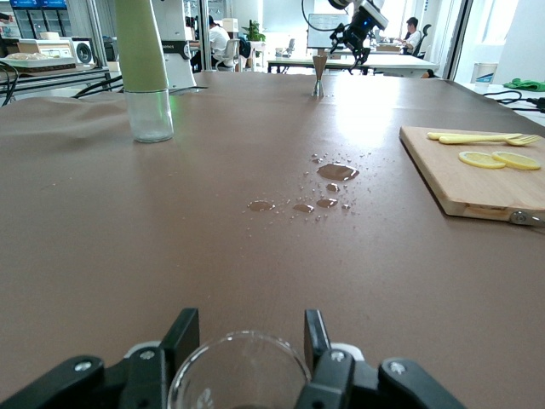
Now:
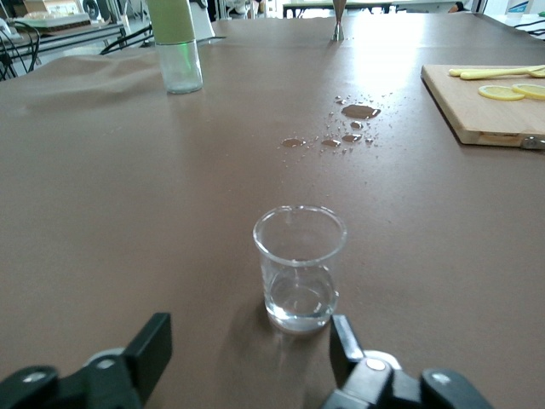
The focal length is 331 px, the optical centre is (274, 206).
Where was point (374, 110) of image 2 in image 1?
[352, 171]
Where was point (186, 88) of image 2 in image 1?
[155, 137]
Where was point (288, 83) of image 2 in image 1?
[263, 137]
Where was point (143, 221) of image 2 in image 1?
[59, 306]
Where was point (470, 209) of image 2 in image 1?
[463, 301]
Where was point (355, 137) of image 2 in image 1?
[331, 202]
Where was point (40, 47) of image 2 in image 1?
[18, 86]
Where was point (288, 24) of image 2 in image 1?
[271, 79]
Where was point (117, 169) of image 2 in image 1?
[50, 230]
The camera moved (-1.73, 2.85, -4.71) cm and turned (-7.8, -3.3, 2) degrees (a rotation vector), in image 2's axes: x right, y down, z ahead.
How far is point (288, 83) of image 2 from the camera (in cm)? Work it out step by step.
In image 1: (263, 137)
Lens distortion: small
Corrected for the turn = (263, 137) rotated by (7.8, 3.3, -2) degrees = (279, 88)
Shift in x = 279 - 288 = -9 px, too small to triangulate
Depth ~ 63.0 cm
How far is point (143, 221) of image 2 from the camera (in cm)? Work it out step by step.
In image 1: (59, 306)
Lens distortion: small
Corrected for the turn = (59, 306) rotated by (7.8, 3.3, -2) degrees = (94, 263)
Shift in x = 94 - 143 = -49 px
Pixels from centre = 94 - 274 = -180 px
Depth = (focal length * move right - pixels from centre * move ahead) / shift = (331 * (-1.73) - (-180) * (-4.71)) / (-49) = (-572.63 - 847.8) / (-49) = -1420.43 / (-49) = 29.0 cm
